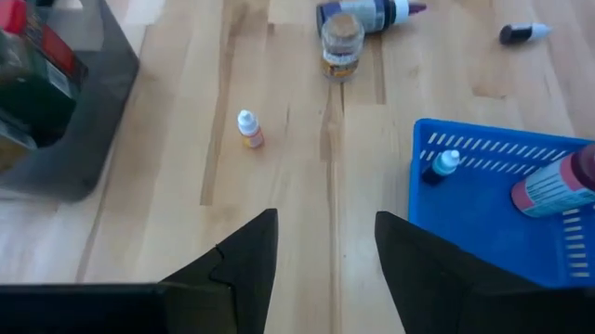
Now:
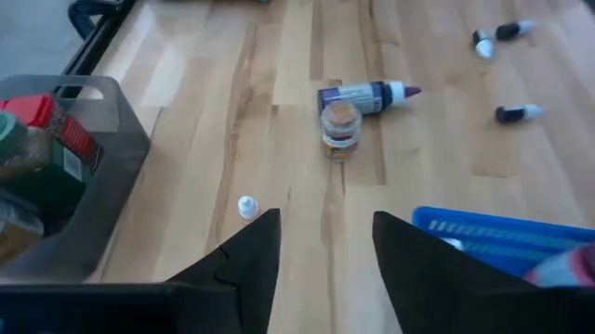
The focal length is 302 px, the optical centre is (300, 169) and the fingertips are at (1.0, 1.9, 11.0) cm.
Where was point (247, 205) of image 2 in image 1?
[246, 119]
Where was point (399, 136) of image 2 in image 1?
[400, 56]
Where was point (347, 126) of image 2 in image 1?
[349, 40]
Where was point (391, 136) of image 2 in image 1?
[393, 56]
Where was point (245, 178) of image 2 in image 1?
[242, 96]
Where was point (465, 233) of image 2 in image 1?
[462, 146]
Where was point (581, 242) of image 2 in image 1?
[573, 151]
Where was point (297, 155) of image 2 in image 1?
[295, 75]
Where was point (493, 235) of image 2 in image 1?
[488, 147]
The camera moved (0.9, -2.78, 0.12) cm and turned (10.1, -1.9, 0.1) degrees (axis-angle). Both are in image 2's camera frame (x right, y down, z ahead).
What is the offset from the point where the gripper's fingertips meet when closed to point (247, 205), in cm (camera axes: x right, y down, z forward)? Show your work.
In image 1: (246, 119)
Lens distortion: small
Without the rotation = (246, 119) rotated by (-10.1, 1.9, -0.1) degrees = (257, 173)
Parallax in y = 173 - 205 = -32 px
Pixels from centre = 173 - 169 = 4 px
Depth = (focal length * move down - pixels from centre * move ahead) / parallax = (302 * (-2.78) - 4 * 0.12) / (-32) = (-839.56 - 0.48) / (-32) = -840.04 / (-32) = 26.3 cm
Right of the camera = (x - centre x) * depth / focal length = (247 - 300) * 26.3 / 302 = -4.6 cm
Down from the camera = (y - centre y) * depth / focal length = (205 - 169) * 26.3 / 302 = 3.1 cm
Offset = (right, down, depth) - fingertips = (-4.6, 3.1, 26.3) - (1.0, 1.9, 11.0) = (-5.6, 1.2, 15.3) cm
Between the fingers? no
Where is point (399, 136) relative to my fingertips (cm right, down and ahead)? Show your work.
In image 1: (400, 56)
Lens distortion: small
Without the rotation = (400, 56) rotated by (-10.1, 1.9, -0.1) degrees = (406, 112)
Parallax in y = 112 - 136 = -24 px
Pixels from centre = 112 - 169 = -57 px
Depth = (focal length * move down - pixels from centre * move ahead) / parallax = (302 * (-2.78) - (-57) * 0.12) / (-24) = (-839.56 - (-6.84)) / (-24) = -832.72 / (-24) = 34.7 cm
Right of the camera = (x - centre x) * depth / focal length = (399 - 300) * 34.7 / 302 = 11.4 cm
Down from the camera = (y - centre y) * depth / focal length = (136 - 169) * 34.7 / 302 = -3.8 cm
Offset = (right, down, depth) - fingertips = (11.4, -3.8, 34.7) - (1.0, 1.9, 11.0) = (10.4, -5.7, 23.7) cm
Between the fingers? no
